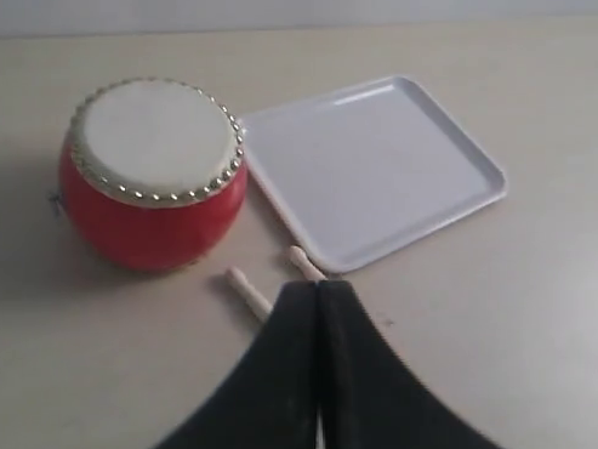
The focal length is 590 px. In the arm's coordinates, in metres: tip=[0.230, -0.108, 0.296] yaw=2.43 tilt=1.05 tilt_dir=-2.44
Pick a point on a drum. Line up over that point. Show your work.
Drum: pixel (155, 175)
Going straight down, the gripper lands: below the picture
Error right in the picture ≈ -0.047 m
Error up in the picture ≈ 0.197 m
Picture right, in the arm's axes = (cos(yaw), sin(yaw)) = (cos(2.43), sin(2.43)) = (-0.757, 0.653)
Picture up, in the arm's axes = (-sin(yaw), cos(yaw)) = (-0.653, -0.757)
Move = error right × picture right + error up × picture up = -0.047 × (-0.757, 0.653) + 0.197 × (-0.653, -0.757) = (-0.093, -0.180) m
New position = tip + move = (0.230, -0.108) + (-0.093, -0.180) = (0.137, -0.288) m
Distance to move = √((-0.093)² + (-0.180)²) = 0.203 m
Lined up to begin with (within 0.02 m)? 0.203 ≥ 0.02, so no
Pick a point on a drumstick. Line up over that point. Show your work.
Drumstick: pixel (297, 256)
Going straight down, the gripper lands: below the picture
Error right in the picture ≈ 0.077 m
Error up in the picture ≈ 0.206 m
Picture right, in the arm's axes = (cos(yaw), sin(yaw)) = (cos(2.43), sin(2.43)) = (-0.757, 0.653)
Picture up, in the arm's axes = (-sin(yaw), cos(yaw)) = (-0.653, -0.757)
Move = error right × picture right + error up × picture up = 0.077 × (-0.757, 0.653) + 0.206 × (-0.653, -0.757) = (-0.193, -0.106) m
New position = tip + move = (0.230, -0.108) + (-0.193, -0.106) = (0.037, -0.214) m
Distance to move = √((-0.193)² + (-0.106)²) = 0.220 m
Lined up to begin with (within 0.02 m)? 0.220 ≥ 0.02, so no
